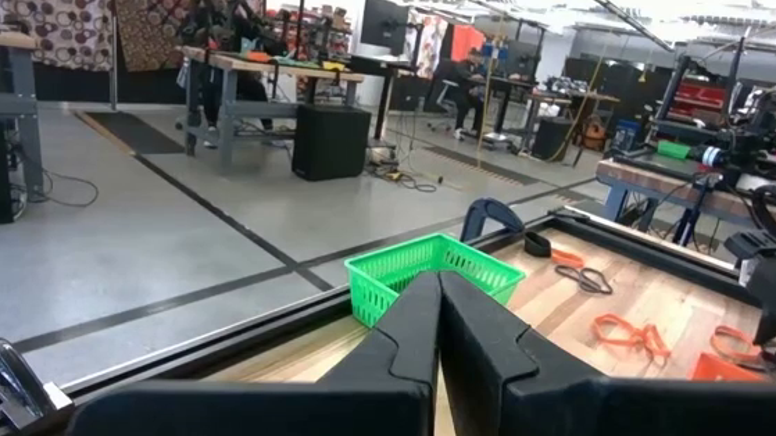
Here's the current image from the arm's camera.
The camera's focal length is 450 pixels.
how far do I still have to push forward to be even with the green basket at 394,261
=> The green basket at 394,261 is 316 millimeters ahead.
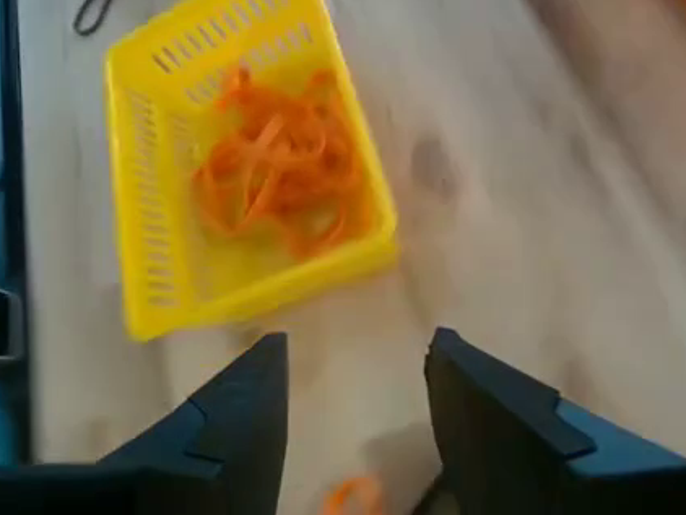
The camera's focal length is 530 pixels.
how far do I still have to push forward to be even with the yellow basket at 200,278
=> The yellow basket at 200,278 is 137 millimeters ahead.
